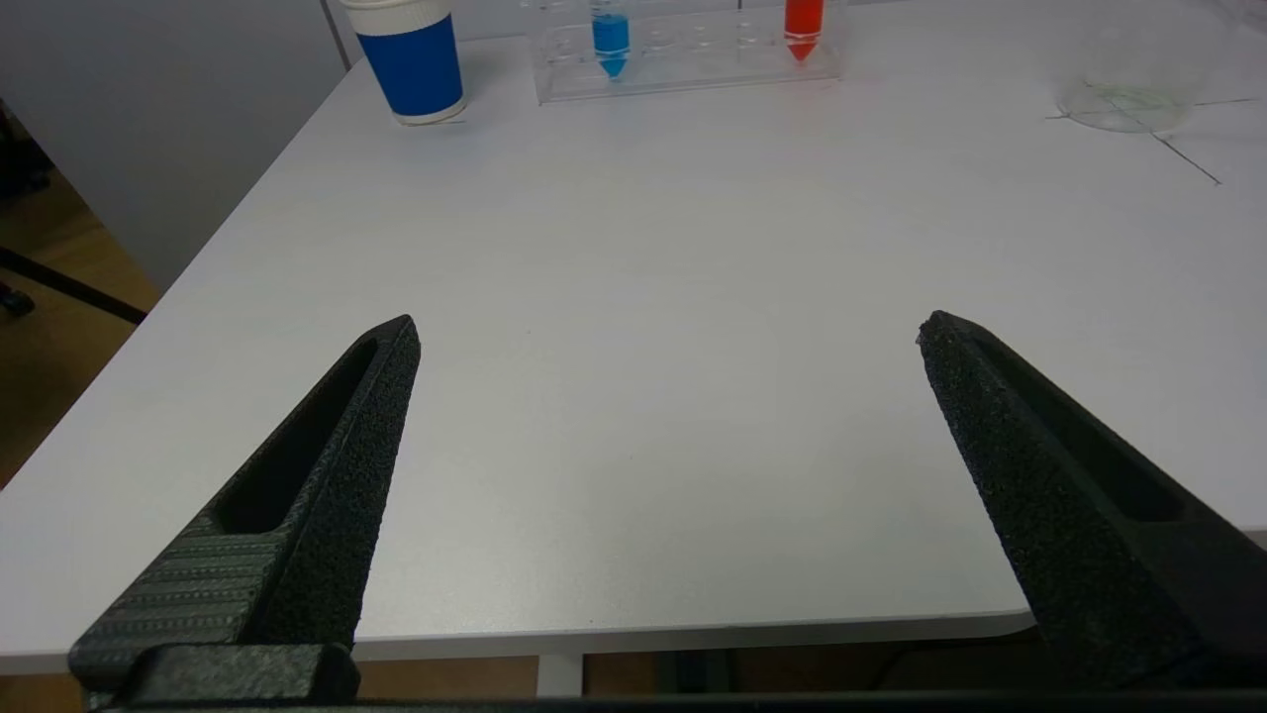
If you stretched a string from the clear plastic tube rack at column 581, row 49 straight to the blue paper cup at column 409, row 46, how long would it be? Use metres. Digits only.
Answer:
0.140
